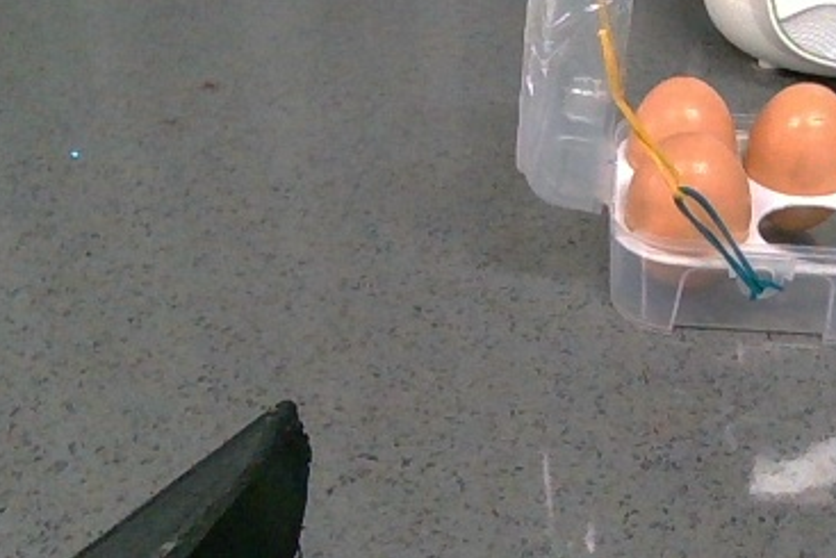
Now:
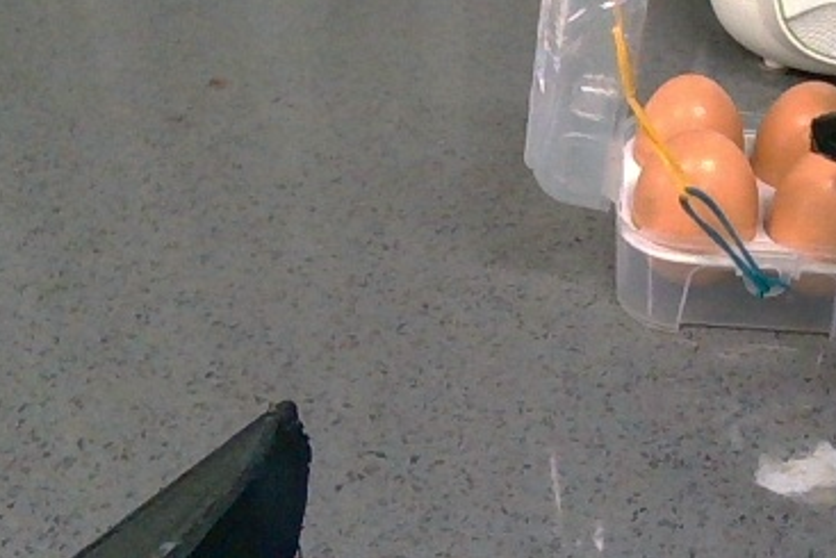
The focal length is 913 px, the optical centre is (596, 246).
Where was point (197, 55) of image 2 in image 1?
[190, 58]
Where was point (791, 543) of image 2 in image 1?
[782, 544]
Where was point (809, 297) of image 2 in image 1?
[802, 298]
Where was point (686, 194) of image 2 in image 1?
[681, 194]
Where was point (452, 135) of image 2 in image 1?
[445, 137]
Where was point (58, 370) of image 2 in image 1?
[49, 374]
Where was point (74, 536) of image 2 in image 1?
[65, 540]
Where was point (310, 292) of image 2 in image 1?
[303, 295]
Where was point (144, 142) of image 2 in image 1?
[137, 145]
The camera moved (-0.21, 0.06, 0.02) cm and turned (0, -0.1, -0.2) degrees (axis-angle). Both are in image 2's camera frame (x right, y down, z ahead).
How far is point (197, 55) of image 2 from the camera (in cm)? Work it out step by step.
Same point in image 1: (190, 58)
Lens distortion: small
With the camera's turn undone = (190, 58) rotated by (0, 0.1, 0.2) degrees = (193, 57)
Shift in x = 193 - 197 = -4 px, too small to triangulate
Estimated depth ≈ 52.4 cm
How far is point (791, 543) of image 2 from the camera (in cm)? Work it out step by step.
Same point in image 1: (782, 544)
Lens distortion: small
With the camera's turn undone = (782, 544) rotated by (0, 0.1, 0.2) degrees = (783, 545)
Shift in x = 783 - 791 = -8 px, too small to triangulate
Estimated depth ≈ 24.4 cm
